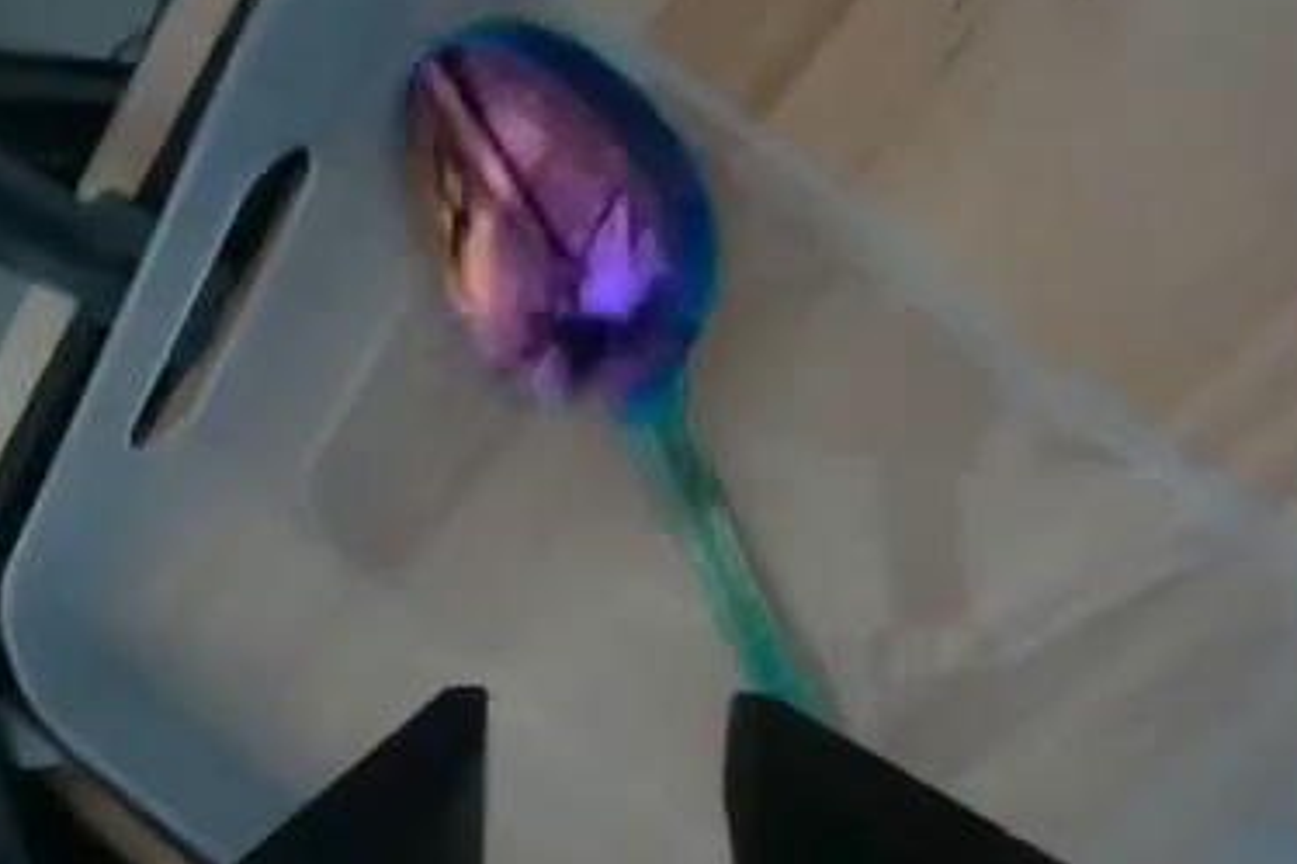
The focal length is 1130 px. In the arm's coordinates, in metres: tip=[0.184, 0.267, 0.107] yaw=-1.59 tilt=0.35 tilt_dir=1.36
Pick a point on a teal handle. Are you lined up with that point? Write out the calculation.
Teal handle: pixel (660, 438)
Spot straight below the gripper: (788, 496)
Gap right in the image ≈ -0.025 m
Gap up in the image ≈ 0.010 m
Image right, in the arm's axes = (cos(yaw), sin(yaw)) = (cos(-1.59), sin(-1.59)) = (-0.019, -1.000)
Image up, in the arm's axes = (-sin(yaw), cos(yaw)) = (1.000, -0.019)
Move = gap right * image right + gap up * image up = -0.025 * (-0.019, -1.000) + 0.010 * (1.000, -0.019) = (0.010, 0.025) m
Goal = tip + move = (0.184, 0.267) + (0.010, 0.025) = (0.194, 0.292) m
Distance to move = sqrt(0.010^2 + 0.025^2) = 0.027 m
Lined up (within 0.02 m)? 0.027 >= 0.02, so no
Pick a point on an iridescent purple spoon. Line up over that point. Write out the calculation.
Iridescent purple spoon: pixel (553, 164)
Spot straight below the gripper: (788, 496)
Gap right in the image ≈ -0.034 m
Gap up in the image ≈ 0.059 m
Image right, in the arm's axes = (cos(yaw), sin(yaw)) = (cos(-1.59), sin(-1.59)) = (-0.019, -1.000)
Image up, in the arm's axes = (-sin(yaw), cos(yaw)) = (1.000, -0.019)
Move = gap right * image right + gap up * image up = -0.034 * (-0.019, -1.000) + 0.059 * (1.000, -0.019) = (0.060, 0.033) m
Goal = tip + move = (0.184, 0.267) + (0.060, 0.033) = (0.244, 0.300) m
Distance to move = sqrt(0.060^2 + 0.033^2) = 0.068 m
Lined up to begin with (within 0.02 m)? 0.068 >= 0.02, so no
